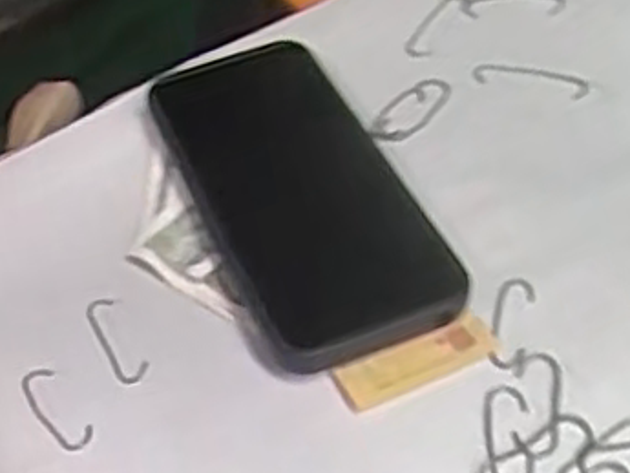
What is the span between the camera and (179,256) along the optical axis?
1.476 feet

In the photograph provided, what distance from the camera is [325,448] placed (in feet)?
1.297

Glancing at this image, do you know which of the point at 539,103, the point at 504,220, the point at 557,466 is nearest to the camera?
the point at 557,466

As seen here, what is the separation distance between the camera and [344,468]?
0.388 metres

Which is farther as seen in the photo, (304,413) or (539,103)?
(539,103)

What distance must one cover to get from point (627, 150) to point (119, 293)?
8.92 inches

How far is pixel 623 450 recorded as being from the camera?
39.4 centimetres

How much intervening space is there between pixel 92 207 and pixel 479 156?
0.561ft

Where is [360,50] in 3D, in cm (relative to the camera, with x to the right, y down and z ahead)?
(2.2, -9.1, 54.3)

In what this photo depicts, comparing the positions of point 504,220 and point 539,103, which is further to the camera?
point 539,103

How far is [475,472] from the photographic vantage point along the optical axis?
0.388 m

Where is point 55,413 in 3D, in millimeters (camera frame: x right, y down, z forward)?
(-96, 66, 406)

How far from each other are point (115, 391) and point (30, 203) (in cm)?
11.3

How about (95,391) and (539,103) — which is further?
(539,103)

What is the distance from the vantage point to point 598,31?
0.552 meters

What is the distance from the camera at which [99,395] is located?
1.350ft

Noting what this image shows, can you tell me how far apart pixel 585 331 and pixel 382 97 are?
14.9 centimetres

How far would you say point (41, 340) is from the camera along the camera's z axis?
42.9 cm

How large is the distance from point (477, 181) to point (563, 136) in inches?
1.90

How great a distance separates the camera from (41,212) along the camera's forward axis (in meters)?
0.475

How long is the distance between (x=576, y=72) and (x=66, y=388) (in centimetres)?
28.0

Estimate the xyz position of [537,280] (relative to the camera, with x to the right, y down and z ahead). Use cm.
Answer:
(8.7, 1.7, 44.7)

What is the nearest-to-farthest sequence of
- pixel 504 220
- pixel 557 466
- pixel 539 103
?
1. pixel 557 466
2. pixel 504 220
3. pixel 539 103
